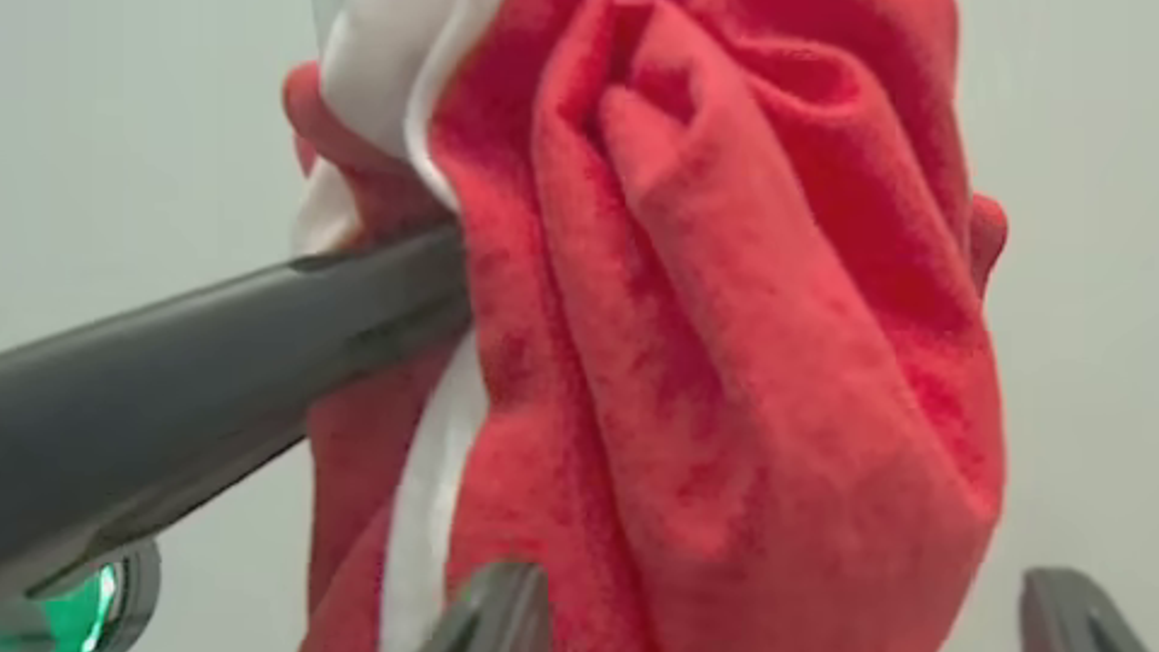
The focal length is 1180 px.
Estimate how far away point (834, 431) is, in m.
0.12
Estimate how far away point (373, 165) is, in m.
0.15
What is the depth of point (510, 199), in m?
0.14
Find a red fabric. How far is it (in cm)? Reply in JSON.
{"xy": [735, 235], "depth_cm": 12.2}
